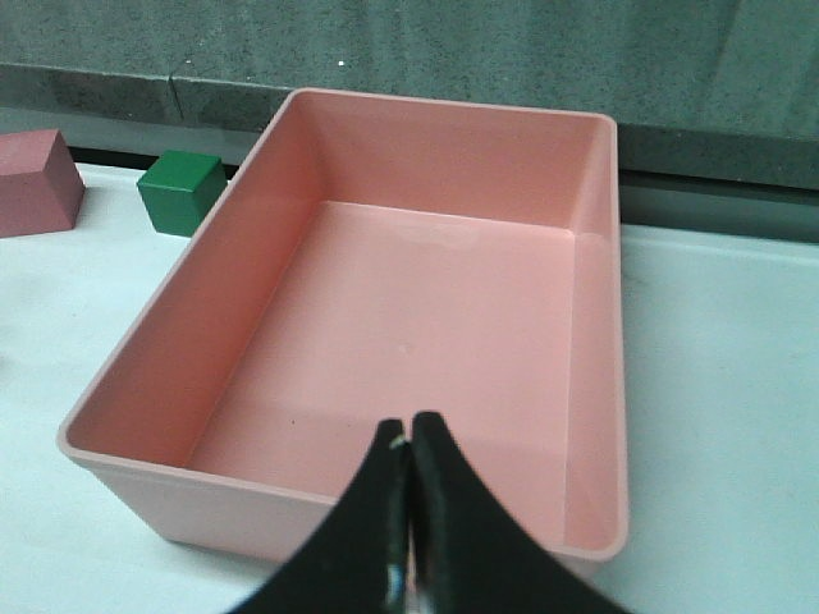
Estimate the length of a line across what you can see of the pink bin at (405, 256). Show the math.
Real span ≈ 24.0 cm
Edges: (139, 317), (621, 339)
Span in the image = √((621 − 139)² + (339 − 317)²) = 483 px
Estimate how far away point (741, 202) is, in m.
0.50
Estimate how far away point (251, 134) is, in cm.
53.3
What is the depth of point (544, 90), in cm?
49.4
